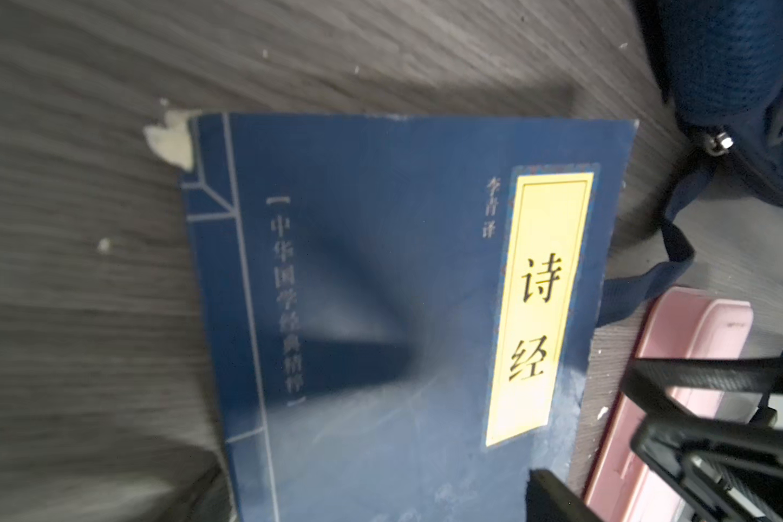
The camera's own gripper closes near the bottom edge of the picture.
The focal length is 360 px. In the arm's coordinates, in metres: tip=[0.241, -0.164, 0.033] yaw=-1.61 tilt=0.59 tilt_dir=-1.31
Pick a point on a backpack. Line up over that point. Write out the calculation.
Backpack: pixel (761, 46)
Spot straight below the gripper: (354, 479)
Offset right in the picture ≈ 0.133 m
Offset up in the picture ≈ 0.110 m
Picture right, in the arm's axes = (cos(yaw), sin(yaw)) = (cos(-1.61), sin(-1.61)) = (-0.039, -0.999)
Picture up, in the arm's axes = (-sin(yaw), cos(yaw)) = (0.999, -0.039)
Move = offset right * picture right + offset up * picture up = 0.133 * (-0.039, -0.999) + 0.110 * (0.999, -0.039) = (0.105, -0.137) m
New position = tip + move = (0.241, -0.164) + (0.105, -0.137) = (0.346, -0.301) m
Length of the move = sqrt(0.105^2 + (-0.137)^2) = 0.173 m
Lined up already (within 0.02 m)? 0.173 >= 0.02, so no
